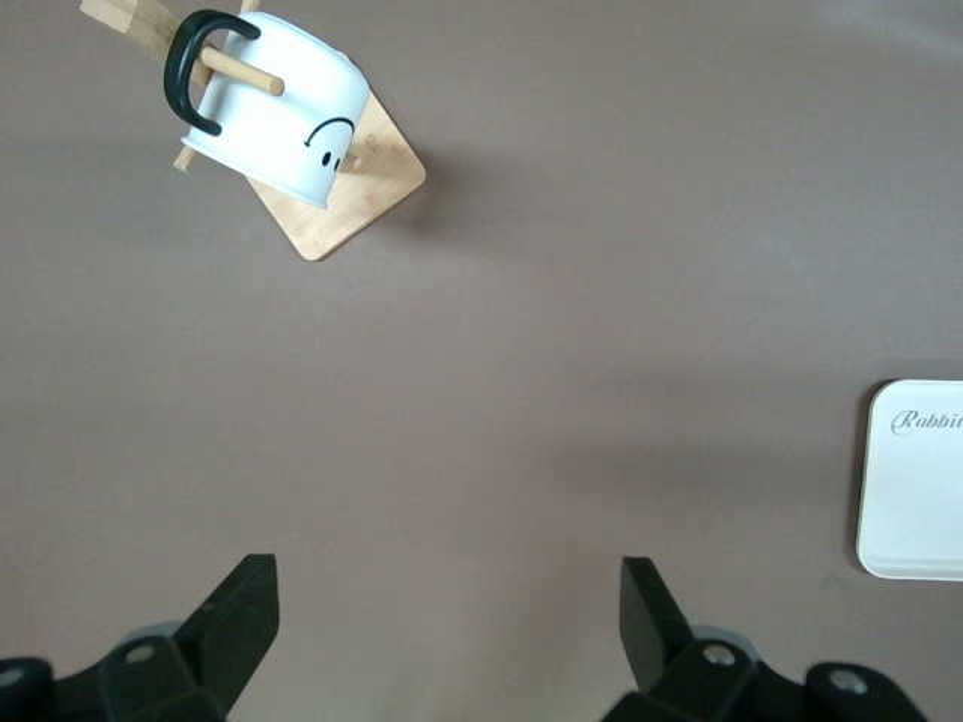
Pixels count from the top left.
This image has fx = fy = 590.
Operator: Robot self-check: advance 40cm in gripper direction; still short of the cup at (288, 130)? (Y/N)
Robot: N
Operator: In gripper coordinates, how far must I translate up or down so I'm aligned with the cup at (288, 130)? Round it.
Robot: Shift 7in up.
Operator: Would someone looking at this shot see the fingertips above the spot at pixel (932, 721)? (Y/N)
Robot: Y.
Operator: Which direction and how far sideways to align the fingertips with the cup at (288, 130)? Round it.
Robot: It's 4in left.
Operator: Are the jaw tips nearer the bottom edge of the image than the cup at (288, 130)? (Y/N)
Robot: Y.
